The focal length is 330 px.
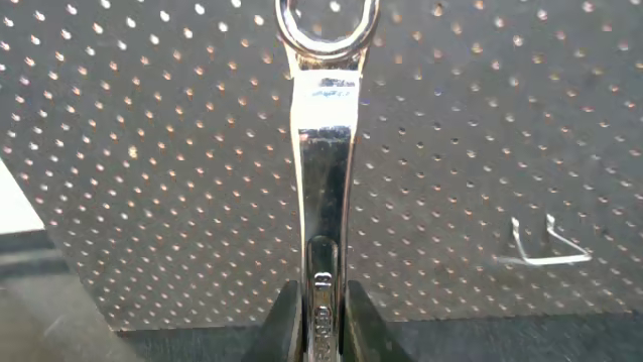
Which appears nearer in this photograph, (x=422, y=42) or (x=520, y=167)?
(x=422, y=42)

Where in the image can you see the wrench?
[322,171]

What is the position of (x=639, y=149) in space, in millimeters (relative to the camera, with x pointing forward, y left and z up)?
(243, -233, 23)

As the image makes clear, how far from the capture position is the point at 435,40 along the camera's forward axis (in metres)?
0.218

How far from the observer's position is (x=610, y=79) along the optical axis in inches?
8.77

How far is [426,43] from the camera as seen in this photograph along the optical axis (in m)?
0.219

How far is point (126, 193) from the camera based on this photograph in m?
0.292

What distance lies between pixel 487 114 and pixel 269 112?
16.0cm

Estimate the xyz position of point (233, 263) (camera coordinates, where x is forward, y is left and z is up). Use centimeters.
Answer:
(32.4, 8.8, -8.2)

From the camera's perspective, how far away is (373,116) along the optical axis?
0.804 feet

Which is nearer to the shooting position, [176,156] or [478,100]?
[478,100]

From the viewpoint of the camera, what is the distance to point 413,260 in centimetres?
30.5

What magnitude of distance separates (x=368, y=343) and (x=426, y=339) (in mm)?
302

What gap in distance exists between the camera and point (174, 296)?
1.160 ft

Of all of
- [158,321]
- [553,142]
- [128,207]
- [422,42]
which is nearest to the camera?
[422,42]

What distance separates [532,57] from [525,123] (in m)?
0.046

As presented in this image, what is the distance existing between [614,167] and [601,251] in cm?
8.2

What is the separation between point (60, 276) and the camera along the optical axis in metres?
0.482
